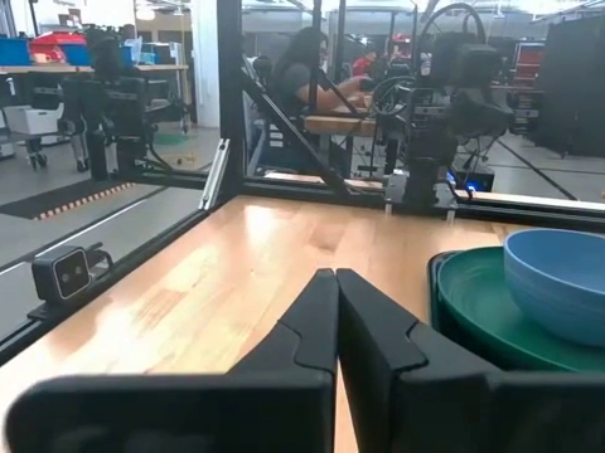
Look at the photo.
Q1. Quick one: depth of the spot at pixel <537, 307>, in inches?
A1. 14.1 in.

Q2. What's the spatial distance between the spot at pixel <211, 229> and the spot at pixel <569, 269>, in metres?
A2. 0.471 m.

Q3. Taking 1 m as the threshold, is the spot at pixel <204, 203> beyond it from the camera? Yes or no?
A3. No.

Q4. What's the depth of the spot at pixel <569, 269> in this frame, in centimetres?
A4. 43.3 cm.

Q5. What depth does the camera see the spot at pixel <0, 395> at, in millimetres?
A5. 295 mm.

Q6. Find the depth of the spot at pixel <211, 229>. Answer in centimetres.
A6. 63.2 cm.

